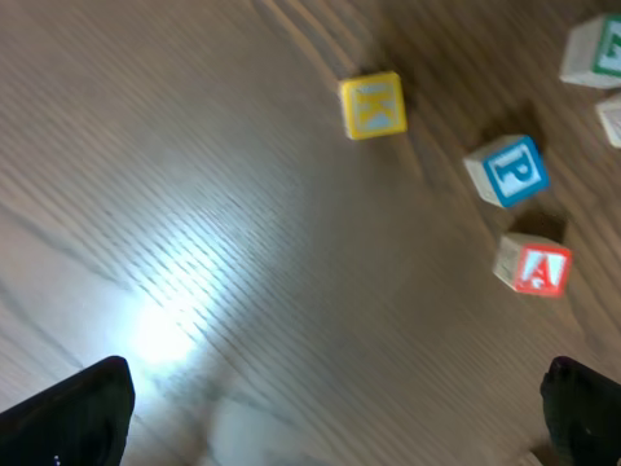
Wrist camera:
In the image, which direction should the wooden cube at x=611, y=43 be nudged to increase its distance from the blue-faced cube at x=505, y=166, left or right?
a. right
b. left
Answer: a
After the wrist spins the camera 180 degrees about its viewing axis, where does the blue-faced cube at x=505, y=166 appear, right or left?
a. right
b. left
Answer: b
In a horizontally mirrored copy of this shot, the wooden cube at x=611, y=43 sits on which side of the yellow cube at x=370, y=92, right or left?
a. left
b. right
Answer: a
Using the usual image convention with the origin at the top-left corner, which has a greater row index: the wooden cube at x=611, y=43 or the blue-faced cube at x=505, y=166?
a. the wooden cube
b. the blue-faced cube
Answer: b
